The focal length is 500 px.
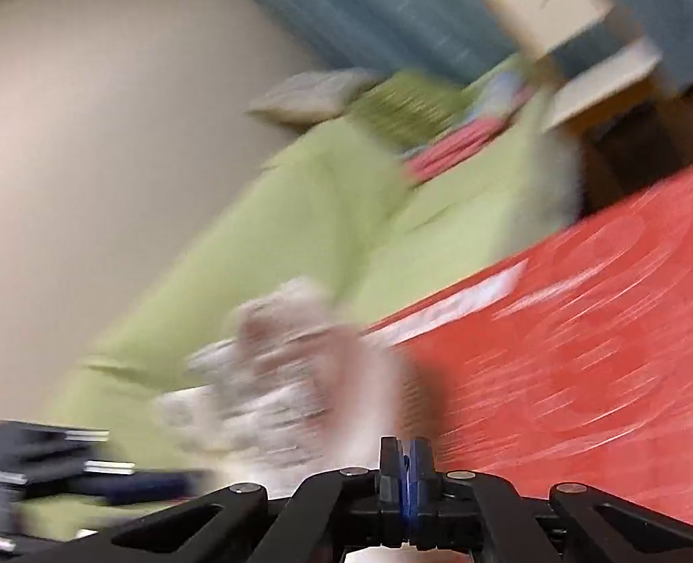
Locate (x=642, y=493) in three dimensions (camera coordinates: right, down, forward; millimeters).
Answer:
(127, 90, 177)

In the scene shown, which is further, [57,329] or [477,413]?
[57,329]

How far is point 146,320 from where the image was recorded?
1.207 meters

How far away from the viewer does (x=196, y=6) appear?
7.125ft

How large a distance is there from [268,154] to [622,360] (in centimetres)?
203.1

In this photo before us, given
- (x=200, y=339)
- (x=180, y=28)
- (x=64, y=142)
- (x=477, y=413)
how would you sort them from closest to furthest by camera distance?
(x=477, y=413) → (x=200, y=339) → (x=64, y=142) → (x=180, y=28)

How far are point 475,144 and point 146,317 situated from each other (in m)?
1.264

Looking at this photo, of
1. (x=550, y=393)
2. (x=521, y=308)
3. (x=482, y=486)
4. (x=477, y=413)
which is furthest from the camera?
(x=521, y=308)

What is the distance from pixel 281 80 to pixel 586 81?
4.724ft

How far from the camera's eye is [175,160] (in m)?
1.823

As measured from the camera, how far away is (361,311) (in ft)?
4.645

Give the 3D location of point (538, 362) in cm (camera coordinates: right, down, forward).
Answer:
(12.1, 5.0, 30.1)

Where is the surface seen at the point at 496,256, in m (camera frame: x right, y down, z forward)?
(0.339, -0.062, 1.118)

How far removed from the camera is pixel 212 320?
4.258 feet

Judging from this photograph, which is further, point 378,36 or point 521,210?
point 378,36

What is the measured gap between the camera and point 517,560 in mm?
59

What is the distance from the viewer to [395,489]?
0.327 feet

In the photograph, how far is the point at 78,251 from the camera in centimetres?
147.3

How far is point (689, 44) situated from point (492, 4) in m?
0.930

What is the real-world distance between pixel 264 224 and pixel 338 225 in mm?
284

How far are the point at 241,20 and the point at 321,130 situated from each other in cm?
99.4

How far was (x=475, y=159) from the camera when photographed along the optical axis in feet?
5.667

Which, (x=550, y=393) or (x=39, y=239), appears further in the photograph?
(x=39, y=239)
